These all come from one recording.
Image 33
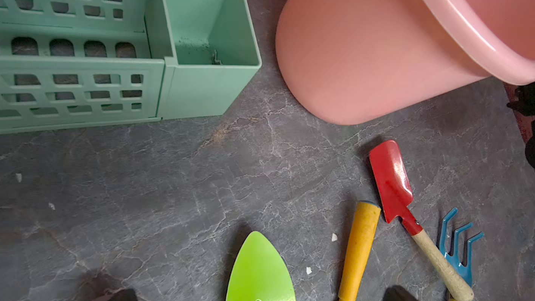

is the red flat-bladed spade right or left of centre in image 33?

Right

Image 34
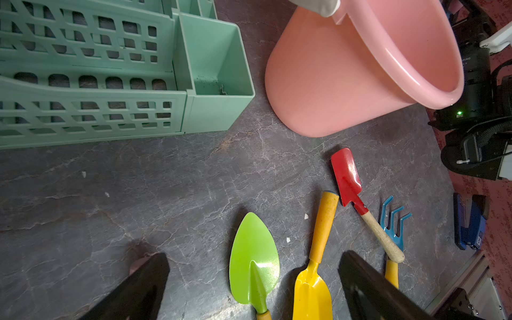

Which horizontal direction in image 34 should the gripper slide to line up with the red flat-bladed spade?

Right

